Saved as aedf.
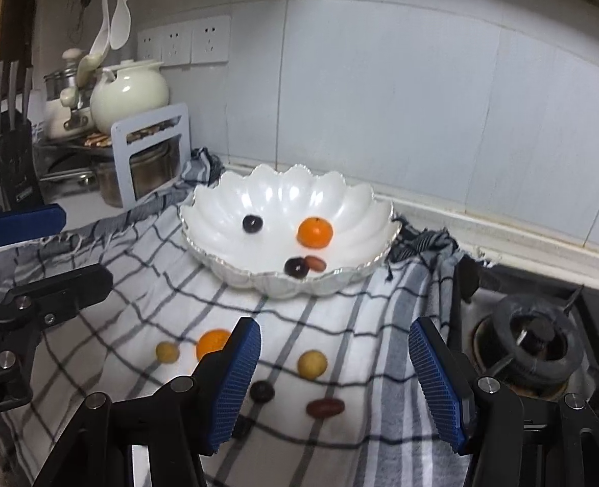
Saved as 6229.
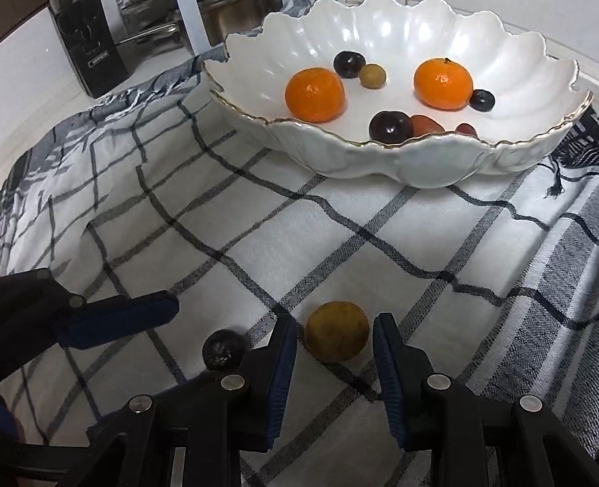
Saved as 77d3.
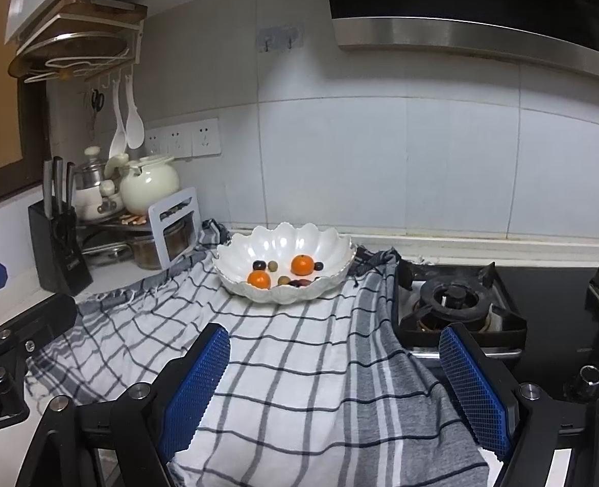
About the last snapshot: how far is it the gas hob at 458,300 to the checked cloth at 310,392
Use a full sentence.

Taking depth into account, the gas hob at 458,300 and the checked cloth at 310,392 are 0.265 m apart.

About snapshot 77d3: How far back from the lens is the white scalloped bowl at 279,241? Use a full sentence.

The distance between the lens and the white scalloped bowl at 279,241 is 0.733 m.

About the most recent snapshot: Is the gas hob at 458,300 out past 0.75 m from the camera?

no

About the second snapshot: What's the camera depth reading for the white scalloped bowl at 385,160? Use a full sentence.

From the lens, the white scalloped bowl at 385,160 is about 0.128 m away.

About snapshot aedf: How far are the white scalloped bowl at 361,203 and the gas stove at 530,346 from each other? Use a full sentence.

The distance separating the white scalloped bowl at 361,203 and the gas stove at 530,346 is roughly 0.316 m.

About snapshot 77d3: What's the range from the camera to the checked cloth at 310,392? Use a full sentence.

The checked cloth at 310,392 sits 0.375 m from the camera.

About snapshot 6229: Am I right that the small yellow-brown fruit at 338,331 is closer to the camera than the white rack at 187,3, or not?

yes

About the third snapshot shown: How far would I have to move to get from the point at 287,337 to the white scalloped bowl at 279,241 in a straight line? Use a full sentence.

The direct distance between the point at 287,337 and the white scalloped bowl at 279,241 works out to 0.294 m.

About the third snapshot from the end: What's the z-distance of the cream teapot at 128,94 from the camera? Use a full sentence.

As far as I can tell, the cream teapot at 128,94 is 0.437 m from the camera.

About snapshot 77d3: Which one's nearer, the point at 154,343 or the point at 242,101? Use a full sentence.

Of the point at 154,343 and the point at 242,101, the camera is closer to the point at 154,343.

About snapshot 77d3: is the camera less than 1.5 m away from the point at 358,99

yes

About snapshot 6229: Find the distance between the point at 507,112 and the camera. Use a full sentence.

The camera sees the point at 507,112 at a depth of 0.194 m.

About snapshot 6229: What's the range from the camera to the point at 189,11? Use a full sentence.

Seen from the camera, the point at 189,11 lies at a depth of 0.303 m.

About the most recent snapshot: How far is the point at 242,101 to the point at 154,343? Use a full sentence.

The Euclidean distance from the point at 242,101 to the point at 154,343 measures 0.550 m.

